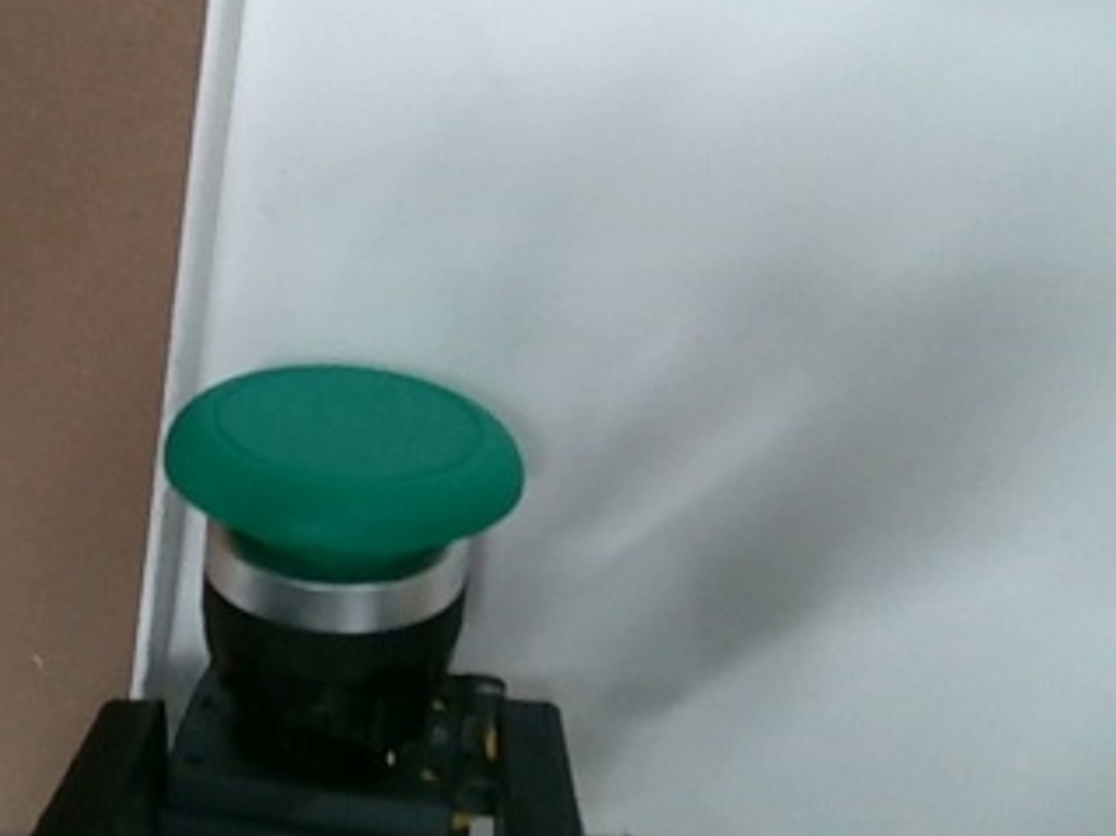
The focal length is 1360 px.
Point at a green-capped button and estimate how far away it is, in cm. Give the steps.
Location: (351, 470)
Edge pixels: (169, 473), (523, 473)
Size in pixels = 523 − 169 = 354 px
True size ≈ 3.8 cm
Depth = focal length × true size / size in pixels = 1360 × 3.8 / 354 = 14.6 cm
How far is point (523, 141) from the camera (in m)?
0.161
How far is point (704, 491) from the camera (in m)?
0.170
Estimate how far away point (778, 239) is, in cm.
16.0
